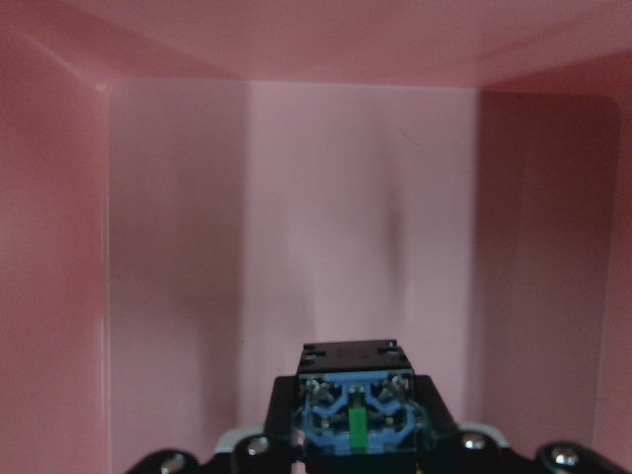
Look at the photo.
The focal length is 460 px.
### Based on this photo, what's the distance between the spot at pixel (58,403) and the tray floor seen at (297,217), in m? No need to be exact. Answer "None" if you can't see it.
Straight line: 0.12 m.

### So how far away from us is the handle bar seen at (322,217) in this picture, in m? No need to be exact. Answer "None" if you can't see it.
None

### Tell me the distance from the camera to the spot at pixel (345,290). Answer in m. No need to be exact.
About 0.20 m.

